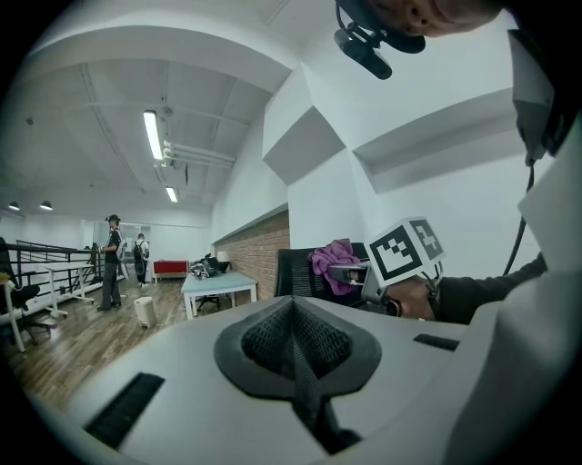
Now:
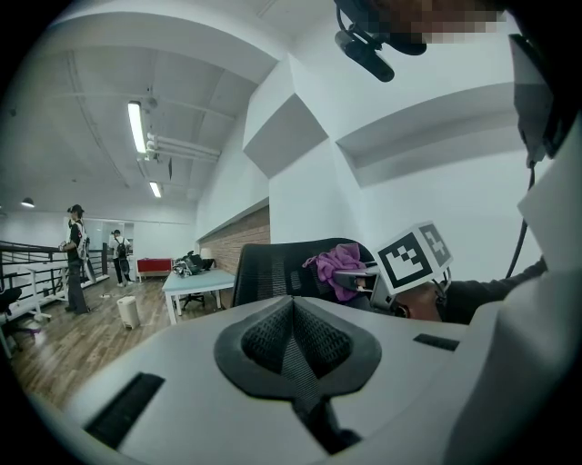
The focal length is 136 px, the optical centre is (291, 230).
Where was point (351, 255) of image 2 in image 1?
moved
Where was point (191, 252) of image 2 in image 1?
[208, 255]
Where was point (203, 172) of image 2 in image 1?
[218, 177]
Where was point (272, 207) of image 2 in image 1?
[291, 213]
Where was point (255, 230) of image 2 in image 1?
[273, 234]
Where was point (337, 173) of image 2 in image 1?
[355, 181]
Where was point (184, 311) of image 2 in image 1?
[199, 312]
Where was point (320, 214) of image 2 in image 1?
[339, 221]
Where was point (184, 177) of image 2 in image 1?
[200, 182]
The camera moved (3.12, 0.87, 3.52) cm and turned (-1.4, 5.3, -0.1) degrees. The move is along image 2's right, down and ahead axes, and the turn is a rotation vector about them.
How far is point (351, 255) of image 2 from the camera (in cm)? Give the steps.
Same point in image 1: it moved, so can't triangulate
Depth ≈ 27.7 cm
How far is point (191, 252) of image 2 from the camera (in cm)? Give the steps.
Same point in image 1: (208, 255)
Lens distortion: too large to triangulate
Depth ≈ 165.4 cm
